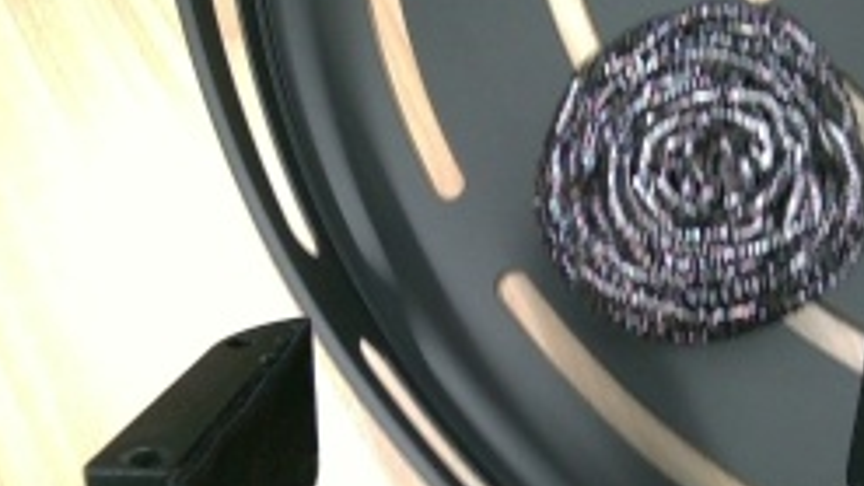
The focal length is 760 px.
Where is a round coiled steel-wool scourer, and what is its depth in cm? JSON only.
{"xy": [708, 166], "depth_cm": 12.3}
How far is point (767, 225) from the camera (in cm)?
12.1
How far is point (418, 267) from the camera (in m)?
0.17
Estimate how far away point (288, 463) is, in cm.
8.7
